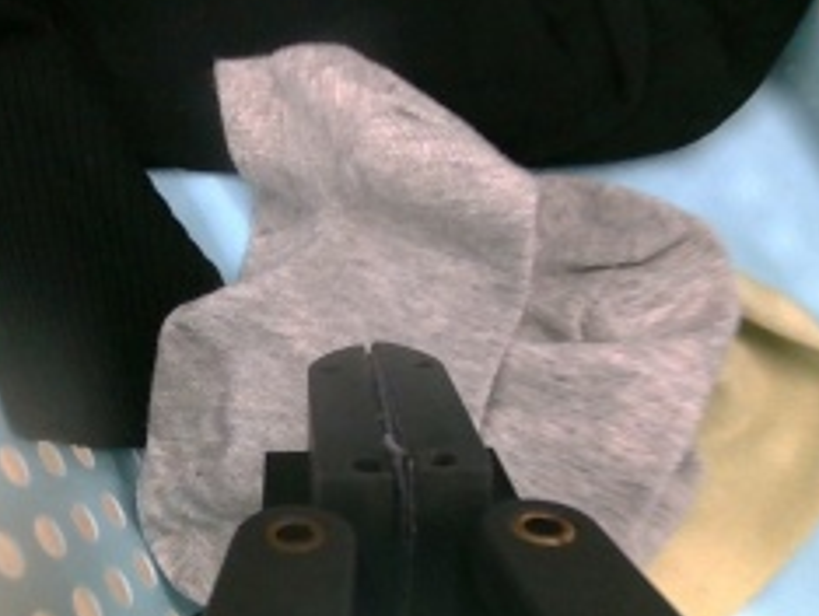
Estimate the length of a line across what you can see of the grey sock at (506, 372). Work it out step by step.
Physical size ≈ 10.4 cm
Edge pixels: (186, 305), (697, 412)
Apparent size = √((697 - 186)² + (412 - 305)²) = 522 px
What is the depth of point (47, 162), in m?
0.181
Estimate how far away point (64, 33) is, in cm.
19.1
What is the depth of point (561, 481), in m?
0.124
